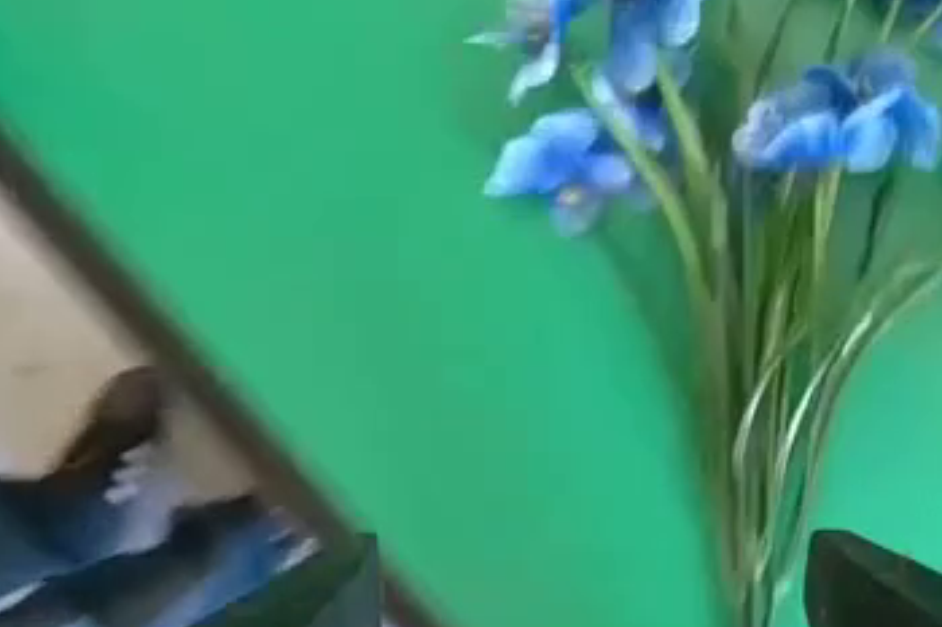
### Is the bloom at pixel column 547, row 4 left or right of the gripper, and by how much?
0.3cm left

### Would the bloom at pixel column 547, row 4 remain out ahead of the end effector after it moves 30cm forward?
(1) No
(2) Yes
(1) No

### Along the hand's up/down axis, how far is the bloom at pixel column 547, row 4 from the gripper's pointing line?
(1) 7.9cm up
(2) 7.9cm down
(1) 7.9cm up

